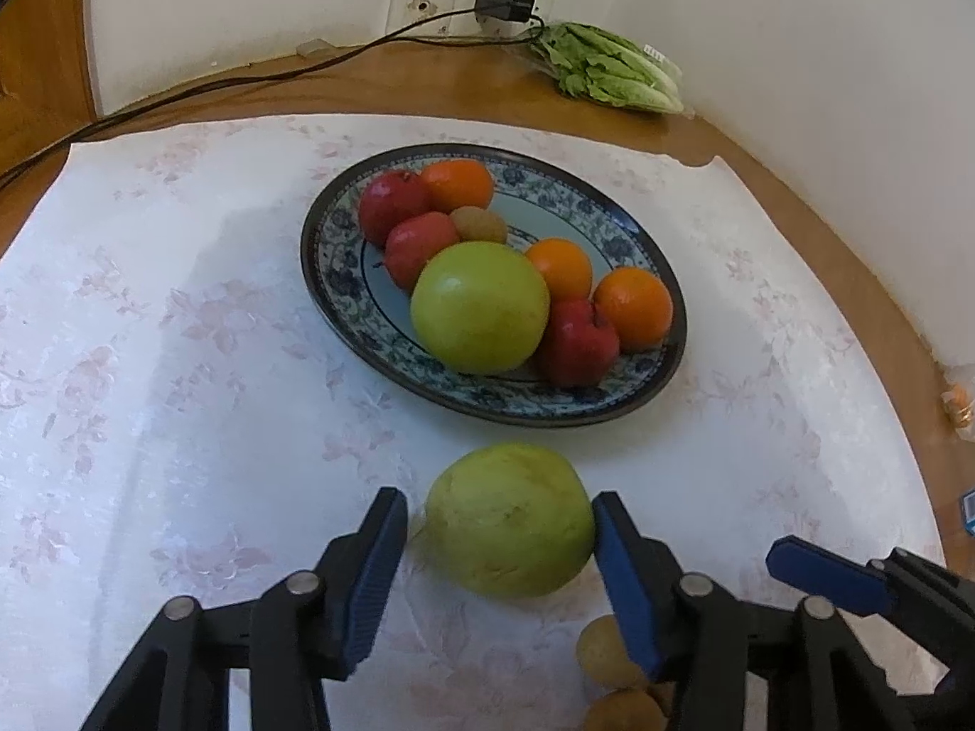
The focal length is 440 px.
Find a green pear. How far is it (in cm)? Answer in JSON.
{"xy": [512, 518], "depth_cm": 10.1}
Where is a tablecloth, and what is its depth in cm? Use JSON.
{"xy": [158, 400], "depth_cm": 12.3}
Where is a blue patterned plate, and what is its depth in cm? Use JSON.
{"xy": [343, 272], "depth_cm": 16.3}
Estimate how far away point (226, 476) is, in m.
0.12
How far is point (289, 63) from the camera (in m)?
0.31
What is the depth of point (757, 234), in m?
0.31
